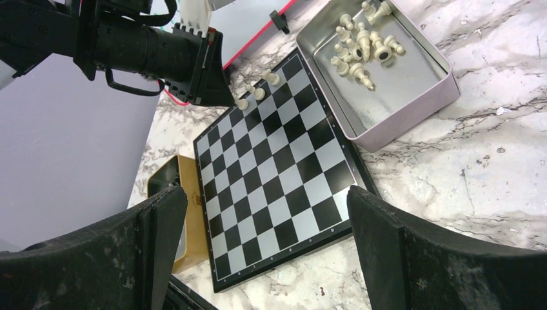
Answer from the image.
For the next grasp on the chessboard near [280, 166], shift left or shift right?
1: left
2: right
2: right
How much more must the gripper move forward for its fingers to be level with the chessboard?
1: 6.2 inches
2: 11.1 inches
1: 6.2 inches
